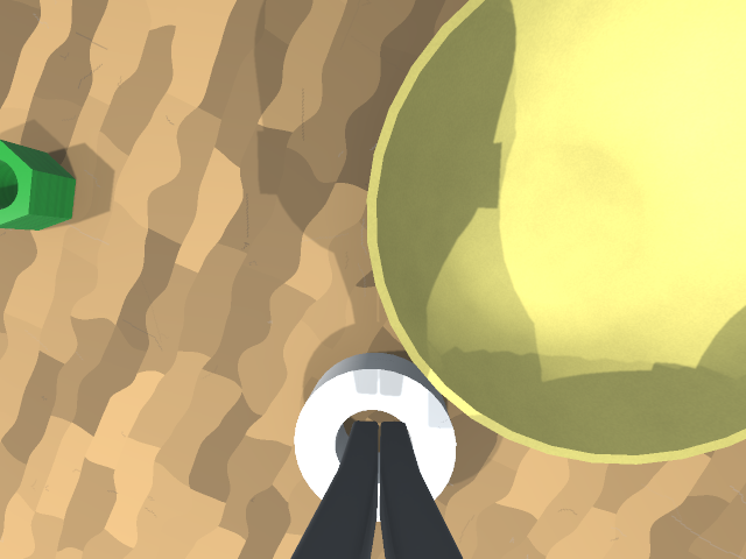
**Question:** Give the two-axis move, ignoring depth, that centers the gripper on the nut at (x=36, y=189).
**Answer:** Left: 0.145 m / up: 0.091 m

**Question:** how far is the hand from the bowl at (x=574, y=223) at the finger tips
**Answer:** 0.114 m

**Question:** How much left-right adjustment before the fingers are lined up with the surface at (x=210, y=9)?
**Answer:** Left: 0.073 m

**Question:** You're trying to reach the surface at (x=507, y=214). Move left or right?
**Answer:** Right

**Question:** The surface at (x=472, y=118) sits on which side of the fingers, left or right?
**Answer:** Right

**Question:** How far vertically does the roll of tape at (x=381, y=391) sit from the gripper's forward line, in the gripper's own frame?
**Answer:** Up: 0.009 m

**Question:** Depth of the roll of tape at (x=381, y=391) from the viewer?
**Answer:** 0.117 m

**Question:** What's the vertical misalignment between the gripper heading and the surface at (x=507, y=214), seen in the wrist cam?
**Answer:** Up: 0.080 m

